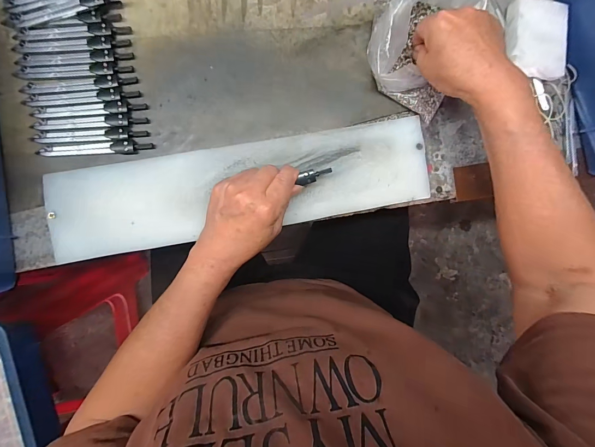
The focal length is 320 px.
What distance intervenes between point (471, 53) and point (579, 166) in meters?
0.22

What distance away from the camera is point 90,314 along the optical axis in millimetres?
931

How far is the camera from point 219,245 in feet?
0.99

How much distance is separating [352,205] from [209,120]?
183mm

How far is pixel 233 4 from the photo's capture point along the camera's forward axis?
35.3 centimetres

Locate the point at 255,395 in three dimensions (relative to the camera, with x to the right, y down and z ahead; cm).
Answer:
(-3.1, 12.6, 23.6)

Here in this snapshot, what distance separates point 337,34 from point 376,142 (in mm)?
130

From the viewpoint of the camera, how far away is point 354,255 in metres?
0.46

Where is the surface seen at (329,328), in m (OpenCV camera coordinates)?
(0.030, 0.098, 0.301)

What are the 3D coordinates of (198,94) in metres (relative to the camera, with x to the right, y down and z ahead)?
(-0.108, -0.140, 0.351)

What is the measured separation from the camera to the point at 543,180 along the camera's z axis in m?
0.27

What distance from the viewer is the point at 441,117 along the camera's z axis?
373mm

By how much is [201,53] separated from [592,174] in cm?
46.8

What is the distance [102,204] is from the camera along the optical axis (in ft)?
1.09

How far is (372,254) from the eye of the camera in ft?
1.51

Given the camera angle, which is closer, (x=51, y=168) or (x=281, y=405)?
(x=281, y=405)

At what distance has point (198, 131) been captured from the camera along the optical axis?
35.3cm

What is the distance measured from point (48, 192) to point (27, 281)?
0.48 metres

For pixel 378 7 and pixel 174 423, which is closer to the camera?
pixel 174 423

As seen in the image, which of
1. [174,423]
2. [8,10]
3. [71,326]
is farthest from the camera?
[71,326]

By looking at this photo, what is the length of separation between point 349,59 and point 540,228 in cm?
25.5

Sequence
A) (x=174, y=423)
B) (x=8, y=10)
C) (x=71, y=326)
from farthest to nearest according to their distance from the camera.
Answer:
(x=71, y=326) > (x=8, y=10) > (x=174, y=423)
